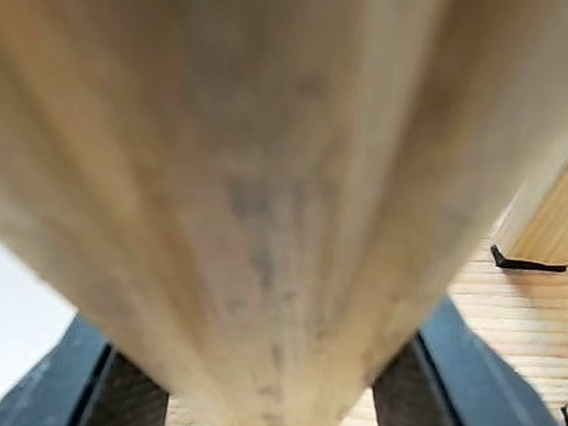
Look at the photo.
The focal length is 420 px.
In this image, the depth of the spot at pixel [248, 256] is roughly 5.1cm.
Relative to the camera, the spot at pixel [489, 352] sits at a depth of 6.3cm.
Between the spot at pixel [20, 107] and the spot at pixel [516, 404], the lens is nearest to the spot at pixel [20, 107].
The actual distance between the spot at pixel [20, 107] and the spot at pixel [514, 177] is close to 4.8cm.
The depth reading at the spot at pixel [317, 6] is 3.2cm.
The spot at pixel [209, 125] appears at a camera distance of 3.8cm.
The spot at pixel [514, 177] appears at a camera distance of 4.5cm.
